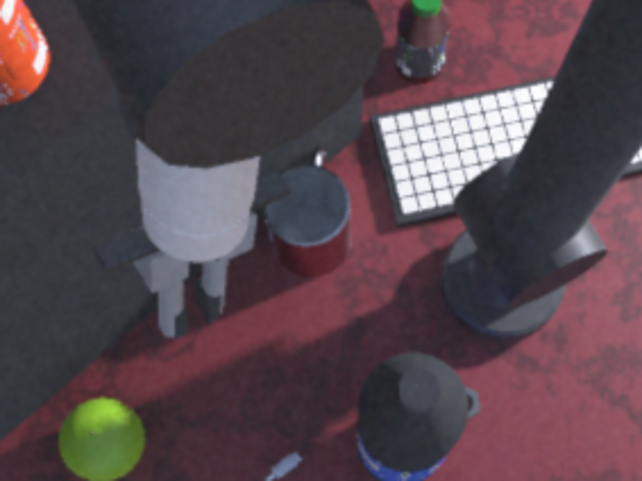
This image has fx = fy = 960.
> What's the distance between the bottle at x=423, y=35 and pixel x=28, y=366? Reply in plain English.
Between the bottle at x=423, y=35 and pixel x=28, y=366, the distance is 0.508 m.
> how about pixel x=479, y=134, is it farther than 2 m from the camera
No.
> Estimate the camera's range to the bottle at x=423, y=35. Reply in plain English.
The distance from the camera to the bottle at x=423, y=35 comes out to 1.006 m.
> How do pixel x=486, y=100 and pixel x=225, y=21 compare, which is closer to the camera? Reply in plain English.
Checking pixel x=486, y=100 against pixel x=225, y=21, the one with less depth is pixel x=225, y=21.
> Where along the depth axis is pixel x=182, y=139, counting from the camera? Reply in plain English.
In camera coordinates, pixel x=182, y=139 has a depth of 0.369 m.
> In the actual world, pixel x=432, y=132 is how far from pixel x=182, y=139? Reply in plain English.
The distance from pixel x=432, y=132 to pixel x=182, y=139 is 0.713 m.
